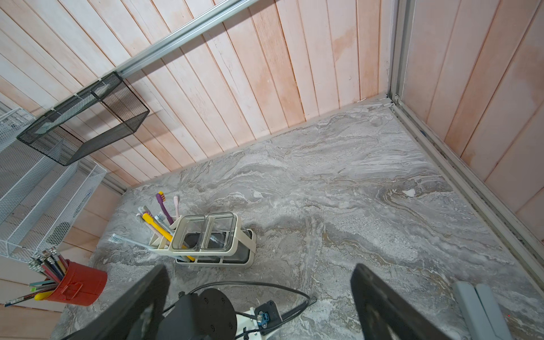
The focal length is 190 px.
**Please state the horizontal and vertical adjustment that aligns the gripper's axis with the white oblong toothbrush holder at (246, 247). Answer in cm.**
Go 3.7 cm to the left and 26.1 cm down.

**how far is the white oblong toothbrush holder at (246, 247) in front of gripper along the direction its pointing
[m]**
Around 0.252 m forward.

